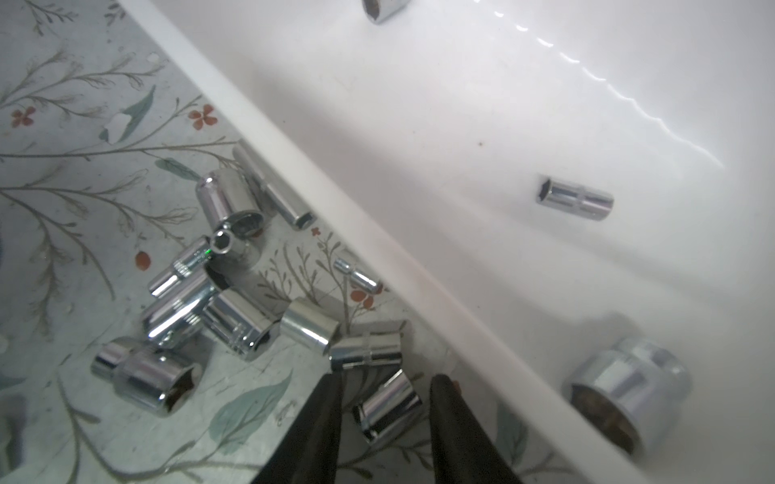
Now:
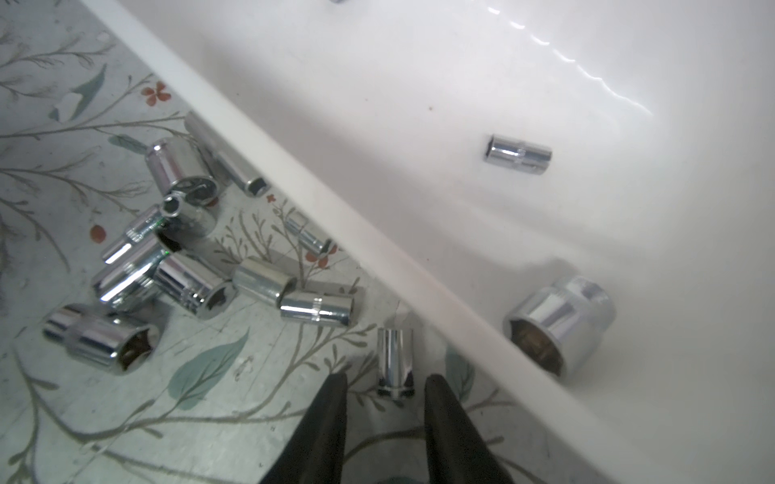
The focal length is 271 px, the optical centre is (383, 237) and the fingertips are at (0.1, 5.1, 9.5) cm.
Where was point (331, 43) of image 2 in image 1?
[378, 69]
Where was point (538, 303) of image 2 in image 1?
[603, 368]
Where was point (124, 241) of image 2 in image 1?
[171, 273]
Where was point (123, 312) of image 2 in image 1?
[169, 350]
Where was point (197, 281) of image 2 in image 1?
[246, 322]
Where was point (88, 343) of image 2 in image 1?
[137, 383]
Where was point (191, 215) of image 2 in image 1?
[240, 251]
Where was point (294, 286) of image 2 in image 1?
[339, 331]
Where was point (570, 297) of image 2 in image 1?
[640, 364]
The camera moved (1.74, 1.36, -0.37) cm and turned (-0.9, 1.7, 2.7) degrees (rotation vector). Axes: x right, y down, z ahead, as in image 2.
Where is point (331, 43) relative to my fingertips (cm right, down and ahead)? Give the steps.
Match in image 1: (378, 69)
Lens distortion: small
Without the rotation = (378, 69) rotated by (0.9, -1.7, -2.7) degrees = (362, 63)
Shift in x = 362 - 331 = 31 px
Pixels from centre = 362 - 383 = -21 px
Depth = (focal length × move right - pixels from centre × move ahead) / shift = (271 × 1.74 - (-21) × (-0.37)) / 31 = (471.54 - 7.77) / 31 = 463.77 / 31 = 15.0 cm
Right of the camera ≈ -2.9 cm
Down from the camera ≈ -10.0 cm
From the fingertips = (right, down, depth) - fingertips = (-2.9, -10.0, 15.0) - (0.1, 5.1, 9.5) = (-3.0, -15.1, 5.5) cm
Between the fingers? no
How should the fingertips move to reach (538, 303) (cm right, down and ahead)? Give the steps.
Match in image 1: (603, 368)
Lens distortion: small
Without the rotation = (603, 368) rotated by (0.9, -1.7, -2.7) degrees = (594, 350)
Shift in x = 594 - 538 = 56 px
Pixels from centre = 594 - 383 = 211 px
Depth = (focal length × move right - pixels from centre × move ahead) / shift = (271 × 1.74 - 211 × (-0.37)) / 56 = (471.54 - (-78.07)) / 56 = 549.61 / 56 = 9.8 cm
Right of the camera = (x - centre x) × depth / focal length = (538 - 383) × 9.8 / 271 = 5.6 cm
Down from the camera = (y - centre y) × depth / focal length = (303 - 237) × 9.8 / 271 = 2.4 cm
From the fingertips = (right, down, depth) - fingertips = (5.6, 2.4, 9.8) - (0.1, 5.1, 9.5) = (5.5, -2.7, 0.3) cm
Between the fingers? no
